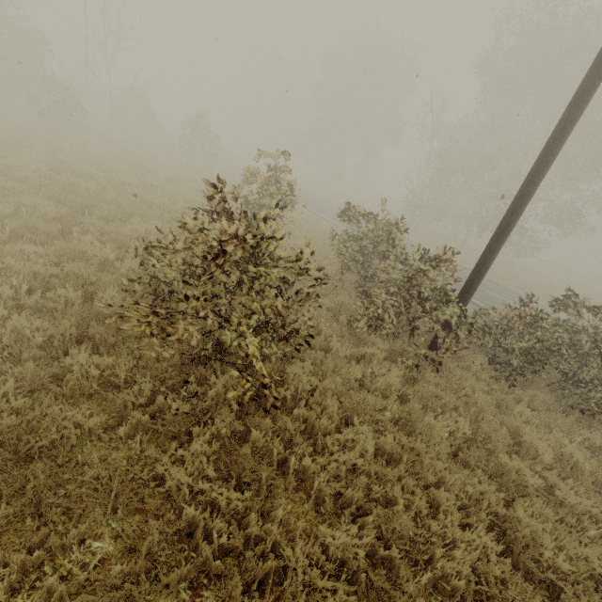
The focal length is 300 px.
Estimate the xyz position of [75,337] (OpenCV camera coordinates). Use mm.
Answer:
(-3456, 556, 4617)

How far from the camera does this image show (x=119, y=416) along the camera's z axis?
3.94 metres

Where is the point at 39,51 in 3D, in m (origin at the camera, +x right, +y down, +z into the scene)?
(-15.18, -14.47, 17.44)

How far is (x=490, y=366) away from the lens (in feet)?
25.6

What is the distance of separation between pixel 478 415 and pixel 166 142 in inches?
1101

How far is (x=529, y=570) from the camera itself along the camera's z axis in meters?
3.74

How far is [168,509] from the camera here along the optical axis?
3.22 m

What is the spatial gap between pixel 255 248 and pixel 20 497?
3359mm

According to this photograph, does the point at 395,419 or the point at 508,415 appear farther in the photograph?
the point at 508,415

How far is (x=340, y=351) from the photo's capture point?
651cm

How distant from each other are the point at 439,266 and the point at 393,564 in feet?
18.7

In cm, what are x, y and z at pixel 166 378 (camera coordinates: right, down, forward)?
(-195, 112, 434)

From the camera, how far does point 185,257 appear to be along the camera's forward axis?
13.4ft

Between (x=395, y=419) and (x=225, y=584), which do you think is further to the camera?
(x=395, y=419)

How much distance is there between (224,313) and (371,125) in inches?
1301

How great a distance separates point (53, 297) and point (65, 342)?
1.13m

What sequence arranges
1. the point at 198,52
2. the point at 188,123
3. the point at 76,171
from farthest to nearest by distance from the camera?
the point at 198,52, the point at 188,123, the point at 76,171

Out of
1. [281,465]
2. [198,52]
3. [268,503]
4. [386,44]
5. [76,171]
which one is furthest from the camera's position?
[198,52]

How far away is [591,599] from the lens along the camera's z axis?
11.1ft

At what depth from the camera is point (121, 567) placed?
102 inches

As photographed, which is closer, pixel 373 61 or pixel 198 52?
pixel 373 61

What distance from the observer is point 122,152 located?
629 inches

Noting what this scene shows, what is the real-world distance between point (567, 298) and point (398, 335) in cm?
398
